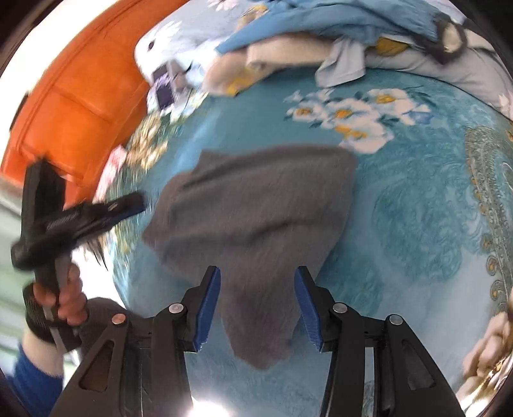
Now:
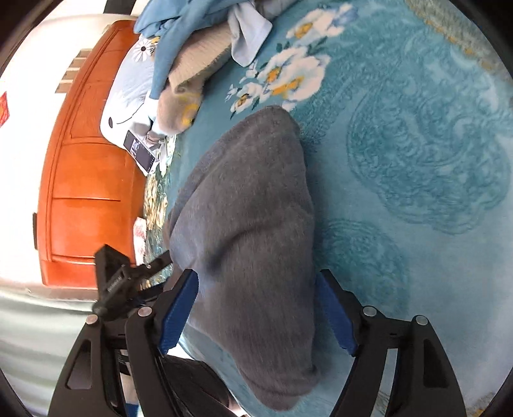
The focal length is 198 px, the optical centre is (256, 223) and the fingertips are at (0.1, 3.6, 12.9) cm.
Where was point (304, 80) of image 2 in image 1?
[366, 138]
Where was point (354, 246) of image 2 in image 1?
[354, 266]
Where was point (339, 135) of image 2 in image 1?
[373, 193]
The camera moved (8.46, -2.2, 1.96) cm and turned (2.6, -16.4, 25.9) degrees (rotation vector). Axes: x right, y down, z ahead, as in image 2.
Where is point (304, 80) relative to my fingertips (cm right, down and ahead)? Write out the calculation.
Match in image 1: (366, 138)
Lens distortion: too large to triangulate
Estimated depth ≈ 15.1 cm
Right of the camera ≈ 4.6 cm
Down from the camera ≈ -13.8 cm
From the fingertips = (right, down, depth) − fingertips = (4.6, -13.8, 15.1) − (0.1, 3.6, 12.9) = (4.5, -17.4, 2.2) cm
Between the fingers? no
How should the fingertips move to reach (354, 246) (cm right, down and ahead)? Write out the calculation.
Match in image 1: (354, 266)
Lens distortion: too large to triangulate
Estimated depth ≈ 11.7 cm
Right of the camera ≈ 6.4 cm
Down from the camera ≈ 1.5 cm
From the fingertips = (right, down, depth) − fingertips = (6.4, 1.5, 11.7) − (0.1, 3.6, 12.9) = (6.3, -2.1, -1.2) cm
Between the fingers? no
